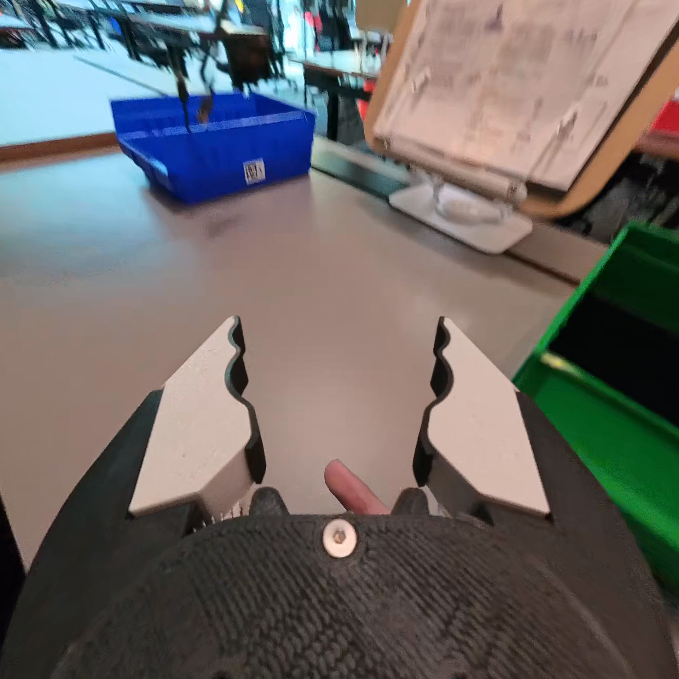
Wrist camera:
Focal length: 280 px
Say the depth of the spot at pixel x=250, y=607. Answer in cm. 4.2
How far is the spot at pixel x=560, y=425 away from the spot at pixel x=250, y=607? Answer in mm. 301
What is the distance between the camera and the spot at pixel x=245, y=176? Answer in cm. 50.3
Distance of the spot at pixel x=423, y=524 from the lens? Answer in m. 0.051
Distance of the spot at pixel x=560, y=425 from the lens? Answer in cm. 25.4
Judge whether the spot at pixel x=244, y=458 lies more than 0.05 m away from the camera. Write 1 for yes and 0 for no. 1
